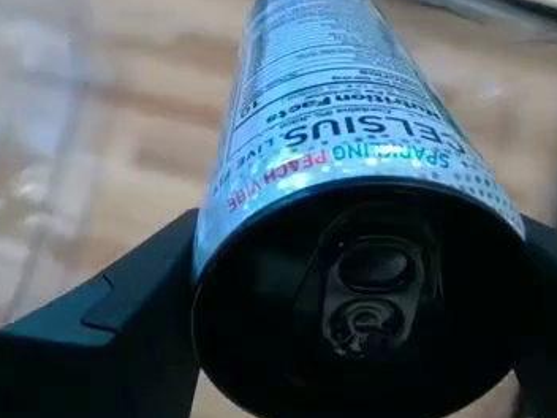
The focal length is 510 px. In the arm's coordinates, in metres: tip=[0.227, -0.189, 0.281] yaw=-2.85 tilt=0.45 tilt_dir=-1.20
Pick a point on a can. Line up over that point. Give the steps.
Can: pixel (361, 273)
Going straight down, the gripper lands at: (351, 226)
Offset right in the picture: about 0.000 m
Offset up in the picture: about -0.005 m
Picture right, in the arm's axes = (cos(yaw), sin(yaw)) = (cos(-2.85), sin(-2.85)) = (-0.958, -0.287)
Picture up, in the arm's axes = (-sin(yaw), cos(yaw)) = (0.287, -0.958)
Move = offset right * picture right + offset up * picture up = 0.000 * (-0.958, -0.287) + (-0.005) * (0.287, -0.958) = (-0.001, 0.005) m
New position = tip + move = (0.227, -0.189) + (-0.001, 0.005) = (0.226, -0.184) m
Distance to move = sqrt((-0.001)^2 + 0.005^2) = 0.005 m
Lined up before moving (within 0.02 m)? 0.005 < 0.02, so yes
